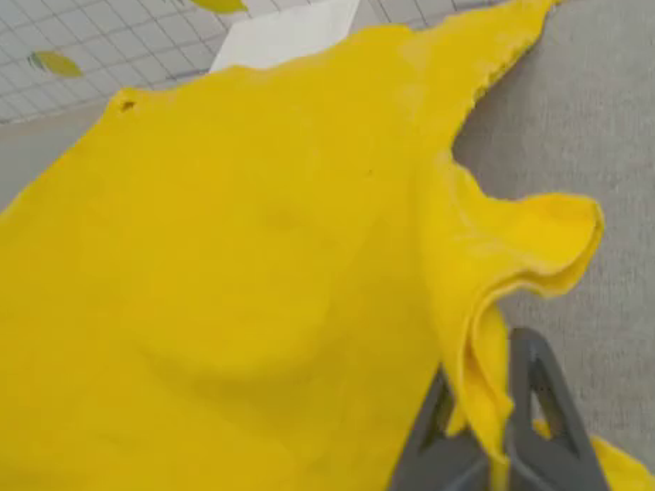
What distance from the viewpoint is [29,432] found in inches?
11.64

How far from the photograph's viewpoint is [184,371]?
26.7 centimetres

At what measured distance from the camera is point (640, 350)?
0.226 m

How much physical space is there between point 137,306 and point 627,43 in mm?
259

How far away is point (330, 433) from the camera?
23.7cm

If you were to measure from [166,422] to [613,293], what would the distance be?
0.174 m

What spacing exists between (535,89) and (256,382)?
7.95 inches

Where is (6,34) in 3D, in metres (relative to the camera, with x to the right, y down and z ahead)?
(-0.491, -0.327, 1.214)

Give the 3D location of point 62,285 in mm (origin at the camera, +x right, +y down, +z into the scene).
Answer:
(-102, 16, 301)

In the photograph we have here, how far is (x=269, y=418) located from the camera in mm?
251

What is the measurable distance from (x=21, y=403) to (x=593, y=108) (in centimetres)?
27.4

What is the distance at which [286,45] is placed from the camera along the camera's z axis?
96.5 centimetres

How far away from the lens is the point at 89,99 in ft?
4.262

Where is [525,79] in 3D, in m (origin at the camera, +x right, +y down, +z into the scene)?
(0.101, -0.085, 0.351)

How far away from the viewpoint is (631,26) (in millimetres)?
343

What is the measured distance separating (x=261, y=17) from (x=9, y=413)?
847 millimetres

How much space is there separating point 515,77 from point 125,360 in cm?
22.8

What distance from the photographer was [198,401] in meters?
0.267
